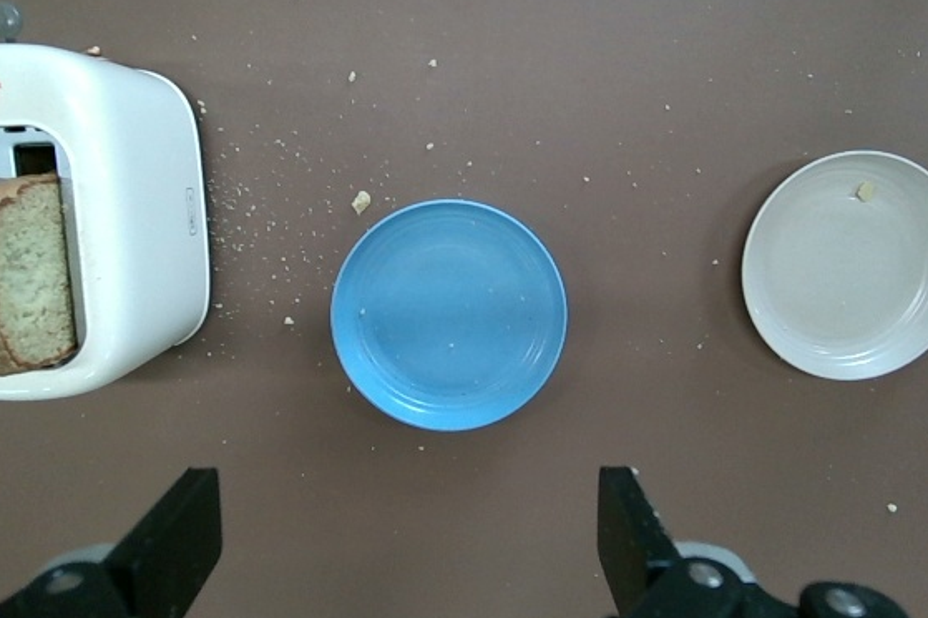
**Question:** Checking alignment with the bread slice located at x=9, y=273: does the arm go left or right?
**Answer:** left

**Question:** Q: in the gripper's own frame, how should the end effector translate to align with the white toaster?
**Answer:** left by 25.3cm; up by 11.9cm

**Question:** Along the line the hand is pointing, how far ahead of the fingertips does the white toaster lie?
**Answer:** 22.8cm

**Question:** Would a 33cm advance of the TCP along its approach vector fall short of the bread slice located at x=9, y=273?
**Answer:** no

